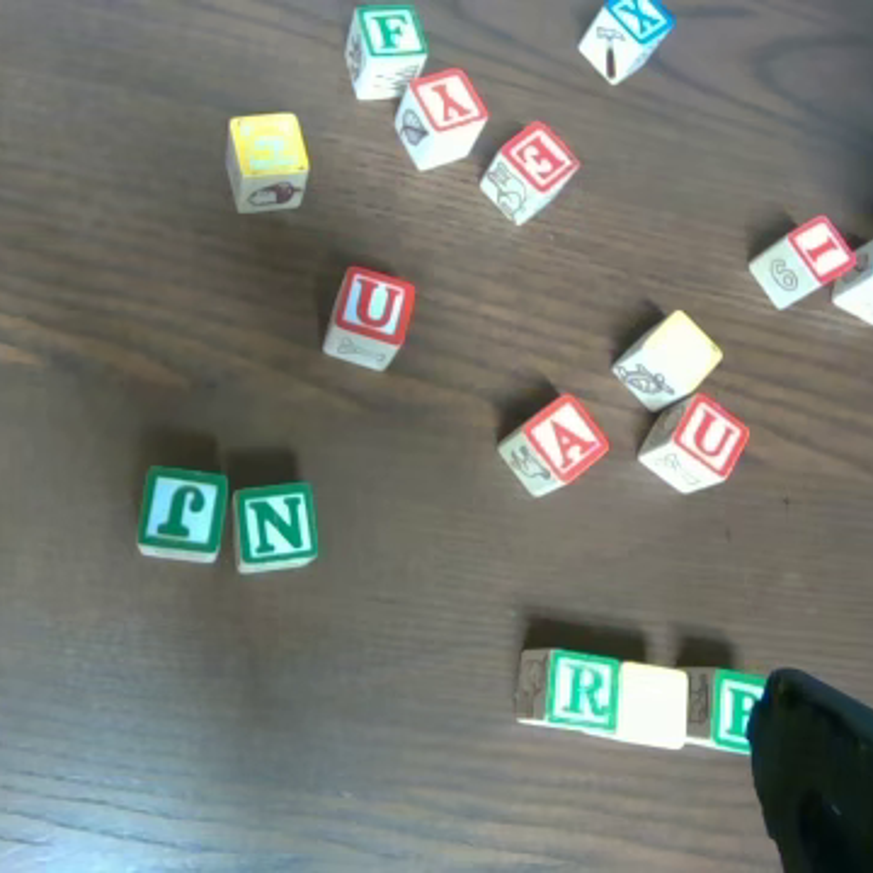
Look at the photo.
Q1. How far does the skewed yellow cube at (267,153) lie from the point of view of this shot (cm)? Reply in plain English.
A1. In camera coordinates, the skewed yellow cube at (267,153) has a depth of 34.1 centimetres.

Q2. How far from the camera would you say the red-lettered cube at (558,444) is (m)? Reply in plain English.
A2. In camera coordinates, the red-lettered cube at (558,444) has a depth of 0.331 metres.

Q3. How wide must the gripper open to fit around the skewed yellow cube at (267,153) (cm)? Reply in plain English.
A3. Side to side, the width of the skewed yellow cube at (267,153) is about 3.3 centimetres.

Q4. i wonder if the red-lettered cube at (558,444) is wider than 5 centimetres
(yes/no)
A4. no

